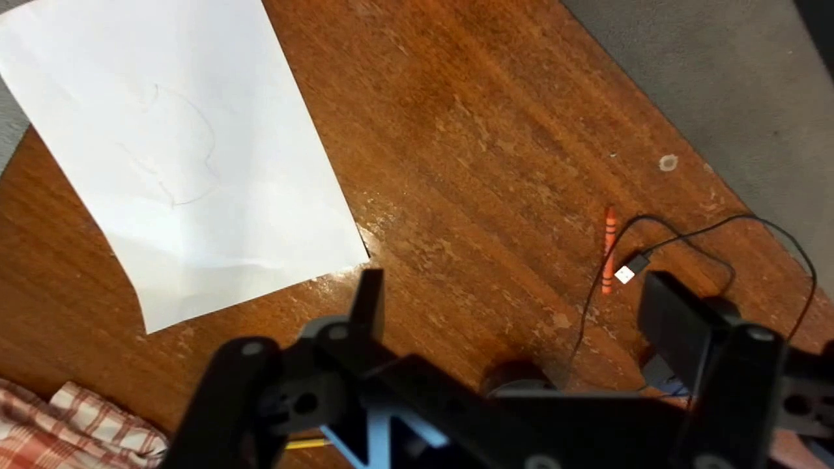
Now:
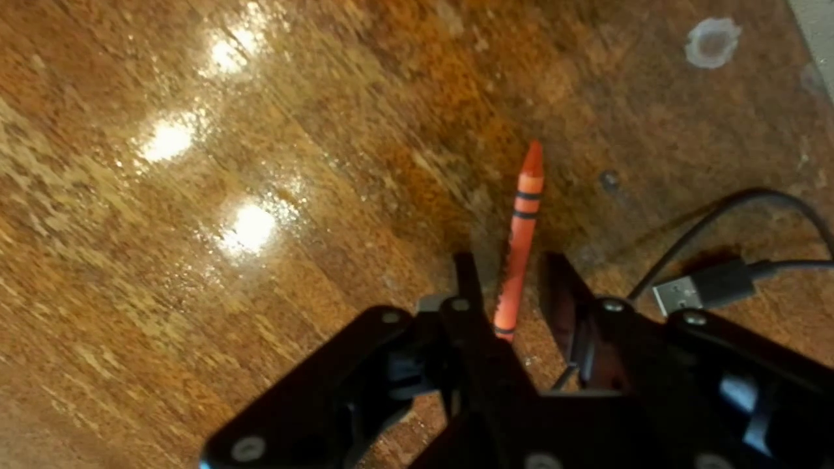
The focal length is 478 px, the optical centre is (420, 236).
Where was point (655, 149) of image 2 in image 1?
[655, 201]
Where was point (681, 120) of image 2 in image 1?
[663, 189]
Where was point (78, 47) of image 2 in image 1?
[443, 202]
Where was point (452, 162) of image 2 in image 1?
[578, 218]
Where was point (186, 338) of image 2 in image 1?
[474, 304]
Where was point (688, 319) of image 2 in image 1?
on the gripper
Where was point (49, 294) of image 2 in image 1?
[421, 294]
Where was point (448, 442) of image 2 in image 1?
on the gripper
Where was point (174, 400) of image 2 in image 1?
[467, 333]
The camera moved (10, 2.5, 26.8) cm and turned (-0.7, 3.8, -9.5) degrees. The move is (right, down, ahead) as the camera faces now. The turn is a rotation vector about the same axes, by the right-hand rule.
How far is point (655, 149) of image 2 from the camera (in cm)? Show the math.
In image 1: (655, 201)
Lens distortion: small
Without the rotation = (655, 201) rotated by (0.7, -3.8, 9.5) degrees = (620, 232)
Parallax in y = 232 - 149 = 83 px
Pixels from centre = 232 - 236 = -4 px
Depth = (focal length * move down - pixels from centre * move ahead) / parallax = (478 * 2.5 - (-4) * 26.8) / 83 = (1195 - (-107.2)) / 83 = 1302.2 / 83 = 15.7 cm
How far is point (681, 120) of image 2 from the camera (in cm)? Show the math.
In image 1: (663, 189)
Lens distortion: small
Without the rotation = (663, 189) rotated by (0.7, -3.8, 9.5) degrees = (629, 222)
Parallax in y = 222 - 120 = 102 px
Pixels from centre = 222 - 236 = -14 px
Depth = (focal length * move down - pixels from centre * move ahead) / parallax = (478 * 2.5 - (-14) * 26.8) / 102 = (1195 - (-375.2)) / 102 = 1570.2 / 102 = 15.4 cm
